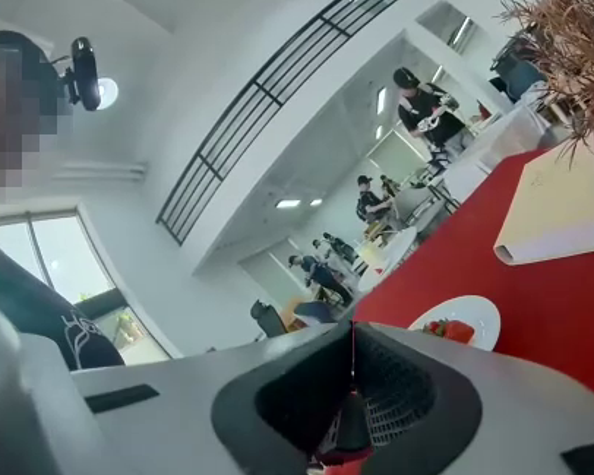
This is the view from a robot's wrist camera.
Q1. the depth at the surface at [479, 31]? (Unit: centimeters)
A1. Roughly 279.7cm.

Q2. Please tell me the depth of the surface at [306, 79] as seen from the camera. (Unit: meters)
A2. Roughly 2.852m.

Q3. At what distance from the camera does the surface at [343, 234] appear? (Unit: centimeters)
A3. Roughly 625.1cm.

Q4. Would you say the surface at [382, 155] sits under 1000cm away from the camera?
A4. Yes.

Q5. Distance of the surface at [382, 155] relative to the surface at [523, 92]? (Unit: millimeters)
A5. Roughly 4502mm.

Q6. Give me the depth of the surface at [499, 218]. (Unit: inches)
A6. Roughly 12.8in.

